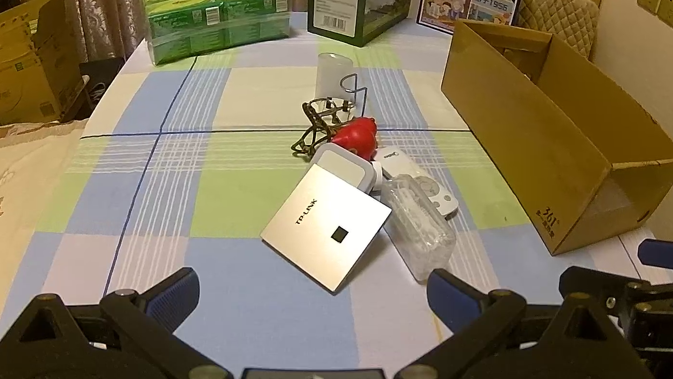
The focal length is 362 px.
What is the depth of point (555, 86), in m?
0.520
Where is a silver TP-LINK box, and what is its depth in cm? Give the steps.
Location: (326, 226)
Endpoints: (296, 266), (352, 185)
Span in the image = sqrt((352 - 296)^2 + (266 - 185)^2) = 98 px
Physical span: about 8.8 cm
Depth = focal length * physical span / span in the image = 362 * 8.8 / 98 = 32.5 cm
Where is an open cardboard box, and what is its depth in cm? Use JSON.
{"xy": [561, 147], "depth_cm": 30.4}
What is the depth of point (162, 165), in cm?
40.6
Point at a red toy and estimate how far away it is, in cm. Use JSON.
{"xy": [356, 137], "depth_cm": 39.8}
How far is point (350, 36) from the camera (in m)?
0.655
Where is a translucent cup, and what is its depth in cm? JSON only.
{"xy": [334, 76], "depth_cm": 46.6}
